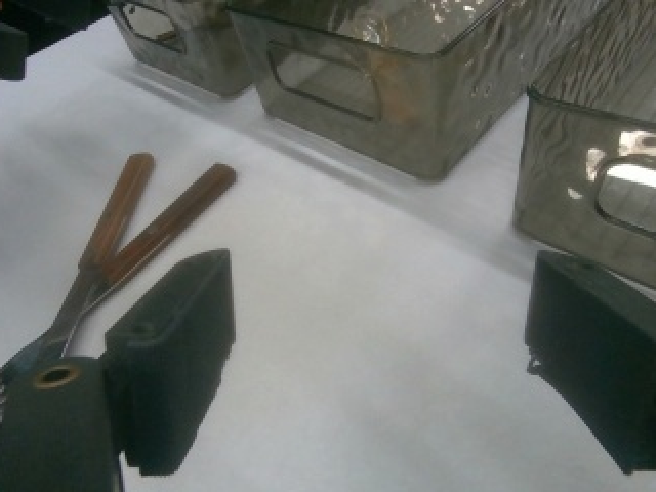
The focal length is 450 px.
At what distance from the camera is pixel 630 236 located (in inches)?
6.80

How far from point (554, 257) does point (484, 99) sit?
17.5 cm

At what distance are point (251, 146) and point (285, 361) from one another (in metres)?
0.161

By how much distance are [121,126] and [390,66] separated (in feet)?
0.789

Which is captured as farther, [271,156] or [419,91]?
[271,156]

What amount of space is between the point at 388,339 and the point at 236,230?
11.1 cm

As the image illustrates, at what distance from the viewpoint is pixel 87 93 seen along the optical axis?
39.7cm

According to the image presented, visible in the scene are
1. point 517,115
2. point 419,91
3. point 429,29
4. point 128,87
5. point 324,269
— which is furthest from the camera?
point 128,87

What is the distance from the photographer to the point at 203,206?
269 mm

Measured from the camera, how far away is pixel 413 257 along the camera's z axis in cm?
22.1

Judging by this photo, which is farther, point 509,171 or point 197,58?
point 197,58

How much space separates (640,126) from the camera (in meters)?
0.142

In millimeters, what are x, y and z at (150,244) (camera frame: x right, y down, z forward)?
(-99, -1, 251)

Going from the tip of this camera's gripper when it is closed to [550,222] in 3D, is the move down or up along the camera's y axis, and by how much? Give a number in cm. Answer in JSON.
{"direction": "up", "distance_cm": 1.9}

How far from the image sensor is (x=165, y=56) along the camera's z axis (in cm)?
36.5

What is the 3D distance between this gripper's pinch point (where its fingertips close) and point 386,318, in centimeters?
9.6

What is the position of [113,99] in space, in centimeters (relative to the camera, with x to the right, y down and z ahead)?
(-18.2, -12.5, 38.1)

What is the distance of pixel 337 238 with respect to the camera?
0.238 metres

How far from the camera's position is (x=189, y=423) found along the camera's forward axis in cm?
7.5

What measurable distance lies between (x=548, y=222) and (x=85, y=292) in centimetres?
23.4

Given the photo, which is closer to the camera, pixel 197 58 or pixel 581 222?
pixel 581 222

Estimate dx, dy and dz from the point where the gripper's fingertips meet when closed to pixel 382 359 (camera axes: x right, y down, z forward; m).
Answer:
(0.012, 0.040, 0.080)

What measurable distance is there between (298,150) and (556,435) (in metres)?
0.213

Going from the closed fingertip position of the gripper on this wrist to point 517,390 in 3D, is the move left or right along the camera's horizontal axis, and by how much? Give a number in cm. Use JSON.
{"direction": "right", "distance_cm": 6.3}

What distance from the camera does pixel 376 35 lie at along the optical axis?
1.161 ft

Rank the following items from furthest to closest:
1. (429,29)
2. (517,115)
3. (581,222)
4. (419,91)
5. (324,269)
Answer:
1. (429,29)
2. (517,115)
3. (324,269)
4. (419,91)
5. (581,222)

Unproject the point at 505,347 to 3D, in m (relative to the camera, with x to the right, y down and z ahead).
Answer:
(0.075, 0.043, 0.185)
